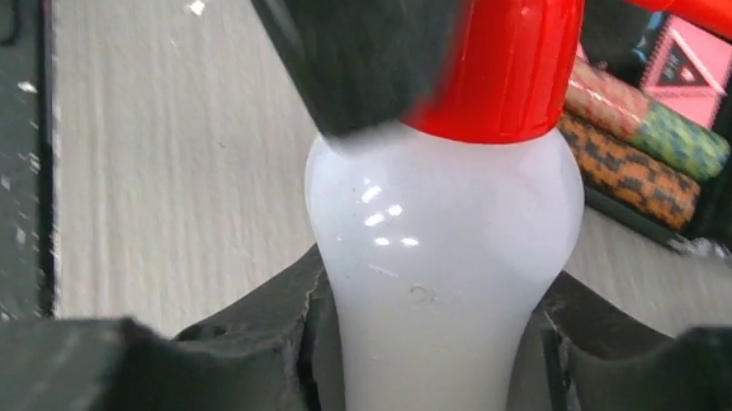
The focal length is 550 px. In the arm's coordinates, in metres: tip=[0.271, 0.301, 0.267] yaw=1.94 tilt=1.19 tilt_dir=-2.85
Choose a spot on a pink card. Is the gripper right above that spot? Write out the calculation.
Pink card: pixel (685, 79)
Where the gripper would land: (433, 231)
Error right in the image ≈ 0.244 m
Error up in the image ≈ 0.177 m
Image right, in the arm's axes = (cos(yaw), sin(yaw)) = (cos(1.94), sin(1.94)) = (-0.361, 0.933)
Image up, in the arm's axes = (-sin(yaw), cos(yaw)) = (-0.933, -0.361)
Move = error right · image right + error up · image up = 0.244 · (-0.361, 0.933) + 0.177 · (-0.933, -0.361) = (-0.253, 0.164) m
New position = tip + move = (0.271, 0.301) + (-0.253, 0.164) = (0.018, 0.465) m
Length of the move = √((-0.253)² + 0.164²) = 0.302 m
Lined up (within 0.02 m)? 0.302 ≥ 0.02, so no
